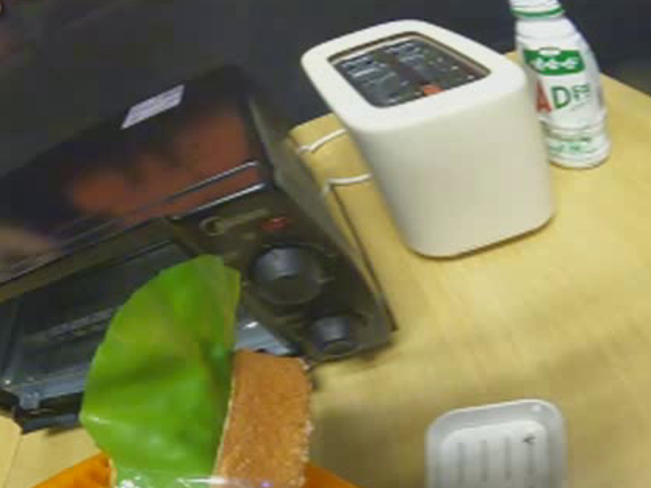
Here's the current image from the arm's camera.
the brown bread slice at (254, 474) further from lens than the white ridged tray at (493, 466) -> No
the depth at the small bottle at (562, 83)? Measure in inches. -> 13.4 in
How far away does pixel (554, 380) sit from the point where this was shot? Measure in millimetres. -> 271 mm
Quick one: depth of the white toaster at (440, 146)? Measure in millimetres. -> 294 mm
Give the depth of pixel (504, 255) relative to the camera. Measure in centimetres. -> 35.4 cm
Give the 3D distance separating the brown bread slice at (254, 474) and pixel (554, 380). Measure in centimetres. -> 24.2 cm
